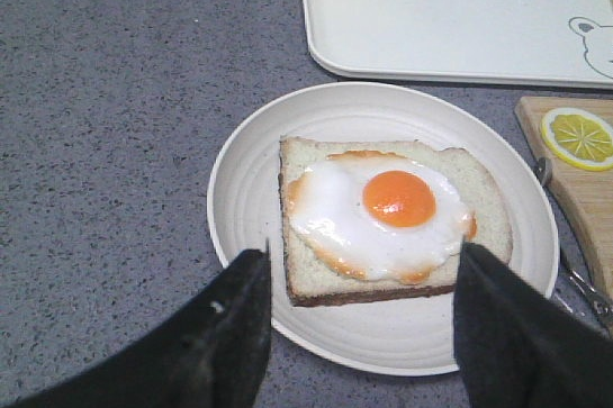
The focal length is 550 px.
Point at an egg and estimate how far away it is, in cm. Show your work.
Position in the image: (378, 216)
Opposite edges: (327, 157), (431, 271)
Size in the image = sqrt((431 - 327)^2 + (271 - 157)^2) = 154 px
True size: about 9.0 cm
Distance from the camera = focal length * true size / size in the image = 550 * 9.0 / 154 = 32.1 cm
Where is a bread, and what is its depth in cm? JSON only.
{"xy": [313, 283], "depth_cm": 28.2}
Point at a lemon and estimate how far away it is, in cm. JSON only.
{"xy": [578, 135], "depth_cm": 39.4}
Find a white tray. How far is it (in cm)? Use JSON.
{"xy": [486, 3], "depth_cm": 53.0}
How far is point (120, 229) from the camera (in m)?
0.301
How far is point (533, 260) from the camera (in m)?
0.320
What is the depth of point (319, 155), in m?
0.332
